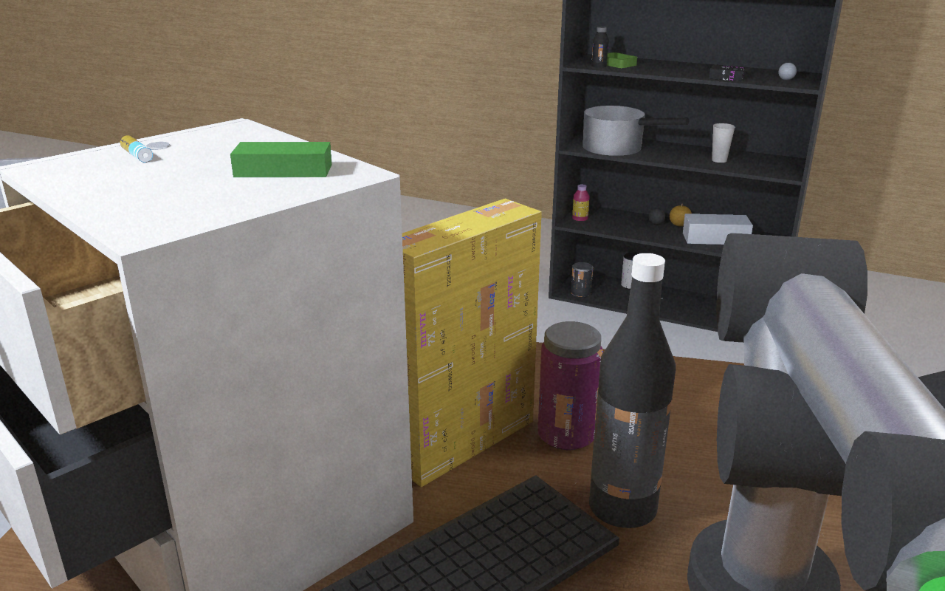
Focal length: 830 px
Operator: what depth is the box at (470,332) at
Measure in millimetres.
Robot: 928 mm
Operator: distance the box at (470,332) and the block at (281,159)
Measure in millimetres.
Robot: 307 mm
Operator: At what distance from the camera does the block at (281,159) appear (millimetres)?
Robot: 723 mm
